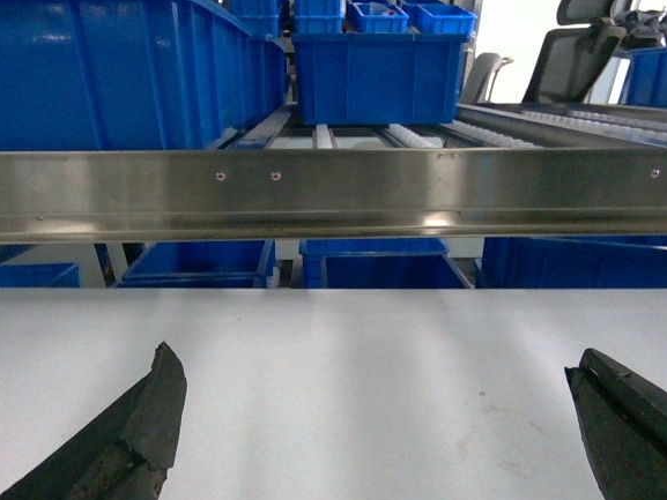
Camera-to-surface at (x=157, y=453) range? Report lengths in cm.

9.0 centimeters or so.

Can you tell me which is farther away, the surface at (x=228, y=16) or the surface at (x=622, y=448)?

It's the surface at (x=228, y=16).

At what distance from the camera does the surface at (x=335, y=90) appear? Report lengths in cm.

About 95.2 centimeters.

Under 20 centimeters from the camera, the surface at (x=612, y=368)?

Yep.

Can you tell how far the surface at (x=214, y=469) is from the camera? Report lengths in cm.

Around 36.2 centimeters.

